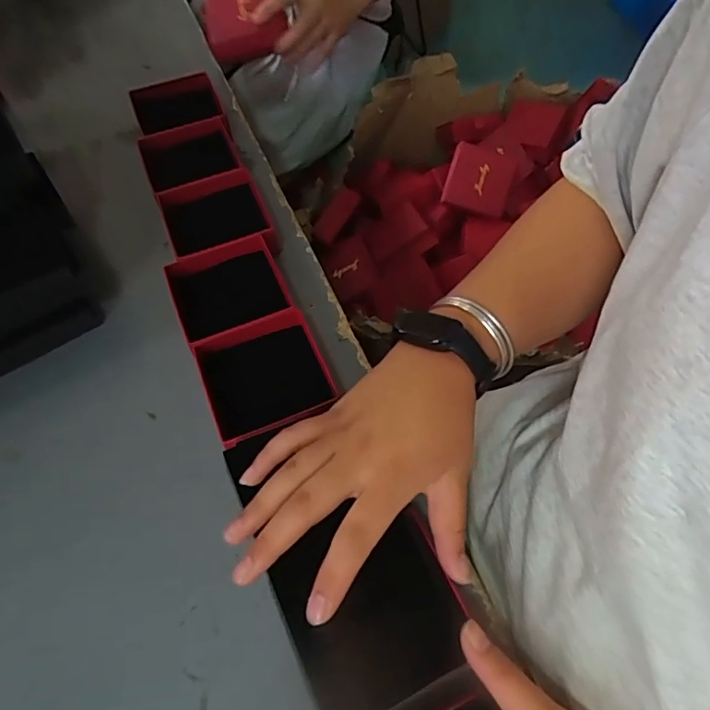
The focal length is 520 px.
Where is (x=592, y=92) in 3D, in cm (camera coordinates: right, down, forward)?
(39.6, -43.7, 87.2)

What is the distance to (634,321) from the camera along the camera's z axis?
0.236 meters

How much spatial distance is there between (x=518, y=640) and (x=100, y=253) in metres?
0.461

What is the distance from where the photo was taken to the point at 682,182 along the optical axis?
0.233m

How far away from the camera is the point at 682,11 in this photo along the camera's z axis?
25.6 cm

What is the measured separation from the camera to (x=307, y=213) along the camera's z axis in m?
0.771

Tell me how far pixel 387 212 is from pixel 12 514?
60.9 centimetres

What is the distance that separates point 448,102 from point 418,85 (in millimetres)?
79

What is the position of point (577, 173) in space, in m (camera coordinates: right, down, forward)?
(0.151, -0.123, 0.355)

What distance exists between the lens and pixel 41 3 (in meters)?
0.719

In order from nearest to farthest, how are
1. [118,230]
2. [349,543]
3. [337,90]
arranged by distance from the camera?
[349,543], [118,230], [337,90]

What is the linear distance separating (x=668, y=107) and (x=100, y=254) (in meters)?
0.451

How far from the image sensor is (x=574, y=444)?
0.270 meters

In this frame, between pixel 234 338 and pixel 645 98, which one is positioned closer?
pixel 645 98

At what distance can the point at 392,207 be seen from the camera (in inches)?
31.34

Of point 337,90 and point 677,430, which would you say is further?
point 337,90

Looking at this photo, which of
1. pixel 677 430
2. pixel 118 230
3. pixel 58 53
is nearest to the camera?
pixel 677 430

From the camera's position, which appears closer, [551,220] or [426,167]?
[551,220]

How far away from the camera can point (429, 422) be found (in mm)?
278

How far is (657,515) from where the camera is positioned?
209 mm

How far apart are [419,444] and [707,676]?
14.8 cm

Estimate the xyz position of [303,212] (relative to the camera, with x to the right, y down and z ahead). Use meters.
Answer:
(-0.075, -0.209, 0.769)

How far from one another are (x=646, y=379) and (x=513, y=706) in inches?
6.73
